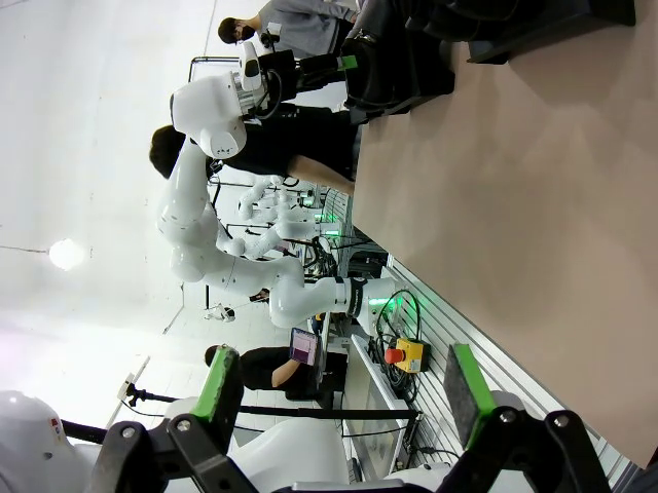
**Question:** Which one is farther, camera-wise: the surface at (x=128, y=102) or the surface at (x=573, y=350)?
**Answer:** the surface at (x=128, y=102)

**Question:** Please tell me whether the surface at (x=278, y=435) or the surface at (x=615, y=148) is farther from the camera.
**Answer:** the surface at (x=278, y=435)

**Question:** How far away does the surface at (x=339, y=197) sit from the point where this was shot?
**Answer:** 7.8 feet

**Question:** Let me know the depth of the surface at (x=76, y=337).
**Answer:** 12.1 feet

